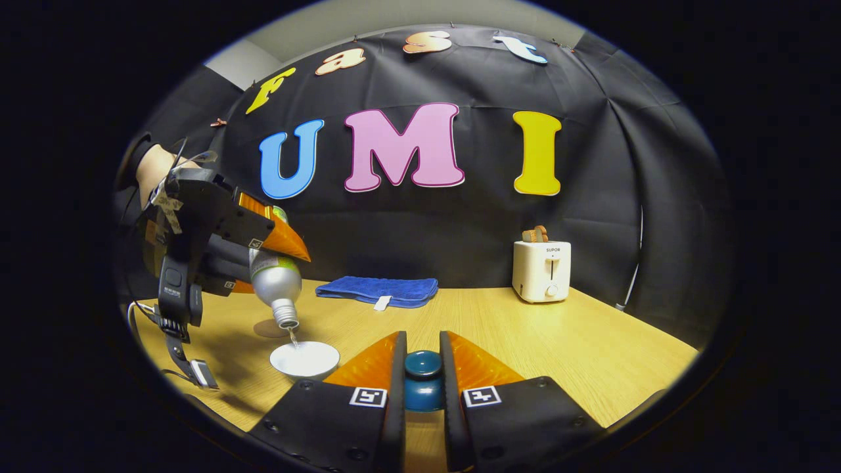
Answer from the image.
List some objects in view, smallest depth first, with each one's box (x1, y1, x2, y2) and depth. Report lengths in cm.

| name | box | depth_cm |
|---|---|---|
| white bowl | [269, 341, 340, 380] | 17.4 |
| white toaster | [512, 241, 571, 303] | 44.6 |
| yellow letter | [513, 111, 561, 196] | 48.7 |
| blue towel | [315, 276, 438, 308] | 54.6 |
| pink letter | [345, 102, 465, 192] | 55.2 |
| blue letter | [259, 120, 324, 199] | 63.8 |

